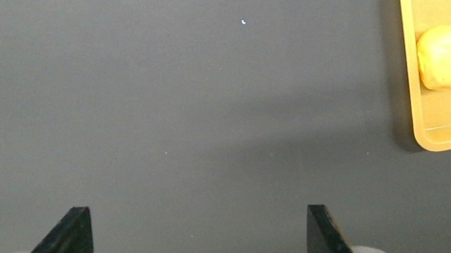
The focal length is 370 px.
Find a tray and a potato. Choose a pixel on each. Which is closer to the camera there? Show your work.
Tray: pixel (449, 138), depth ≈ 53.3 cm
Potato: pixel (441, 57), depth ≈ 48.2 cm
Depths: 48.2 < 53.3
Closer: potato
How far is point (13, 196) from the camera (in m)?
0.561
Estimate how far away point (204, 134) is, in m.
0.546
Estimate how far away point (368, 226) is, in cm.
57.6
